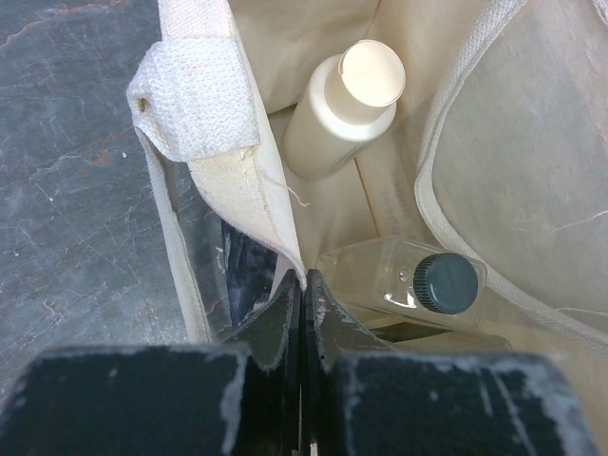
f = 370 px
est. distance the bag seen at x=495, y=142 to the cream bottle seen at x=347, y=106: 0.10 m
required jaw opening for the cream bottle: 0.07 m
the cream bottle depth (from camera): 0.26 m
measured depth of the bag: 0.24 m
